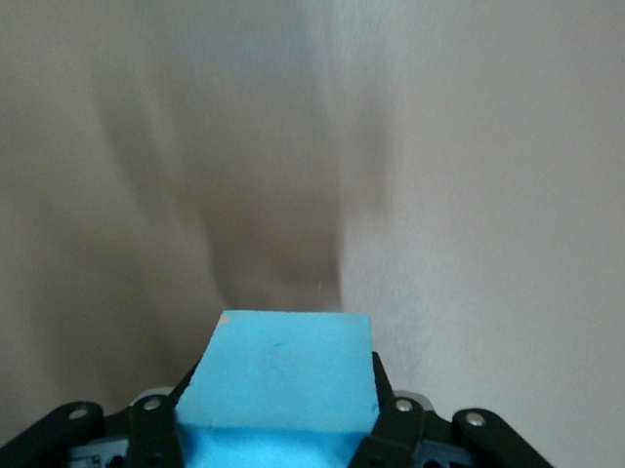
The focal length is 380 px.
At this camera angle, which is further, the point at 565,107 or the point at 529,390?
the point at 529,390

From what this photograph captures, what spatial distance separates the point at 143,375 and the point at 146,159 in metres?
0.14

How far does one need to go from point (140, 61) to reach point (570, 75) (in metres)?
0.21

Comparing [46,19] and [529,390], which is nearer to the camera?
[46,19]

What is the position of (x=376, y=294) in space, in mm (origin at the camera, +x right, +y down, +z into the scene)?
(35, 32, 215)

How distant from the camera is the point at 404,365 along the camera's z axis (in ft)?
0.75

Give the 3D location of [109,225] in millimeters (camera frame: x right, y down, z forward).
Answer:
(-116, -7, 212)

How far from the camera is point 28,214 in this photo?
0.21m

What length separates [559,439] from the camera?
238 mm

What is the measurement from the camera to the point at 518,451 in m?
0.09

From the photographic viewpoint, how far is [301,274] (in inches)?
8.43

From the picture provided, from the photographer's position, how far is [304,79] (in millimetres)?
184

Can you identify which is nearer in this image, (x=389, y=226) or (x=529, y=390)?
(x=389, y=226)

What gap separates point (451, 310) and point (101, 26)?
234 mm

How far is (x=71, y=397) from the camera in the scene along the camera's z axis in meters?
0.25

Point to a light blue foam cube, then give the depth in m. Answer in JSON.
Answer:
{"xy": [278, 374], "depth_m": 0.129}

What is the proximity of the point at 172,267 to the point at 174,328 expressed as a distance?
4.0cm

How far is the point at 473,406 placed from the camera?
0.768 feet
